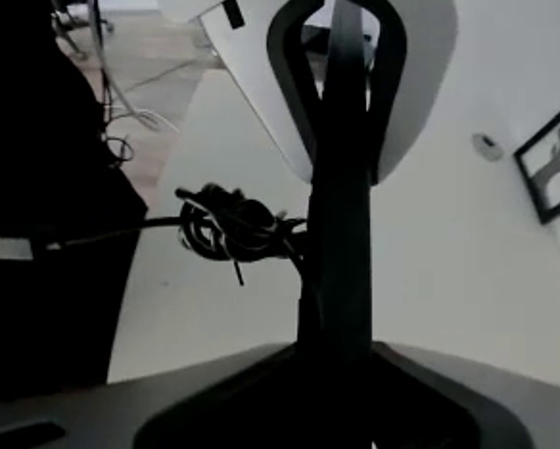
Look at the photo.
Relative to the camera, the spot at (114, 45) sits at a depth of 174.8 centimetres.
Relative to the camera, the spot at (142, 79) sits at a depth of 159.7 centimetres.
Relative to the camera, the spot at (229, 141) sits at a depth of 40.6 centimetres.
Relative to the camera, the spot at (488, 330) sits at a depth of 29.1 centimetres.
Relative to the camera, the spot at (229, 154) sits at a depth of 39.6 centimetres.
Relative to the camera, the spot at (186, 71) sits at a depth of 163.1 centimetres.
